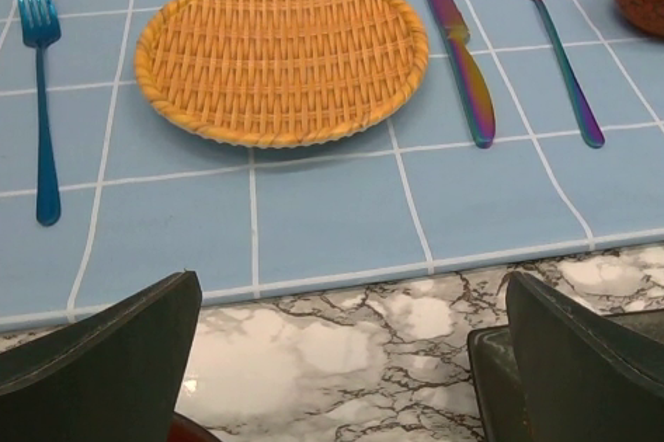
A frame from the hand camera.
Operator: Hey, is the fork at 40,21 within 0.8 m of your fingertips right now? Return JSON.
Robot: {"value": true}
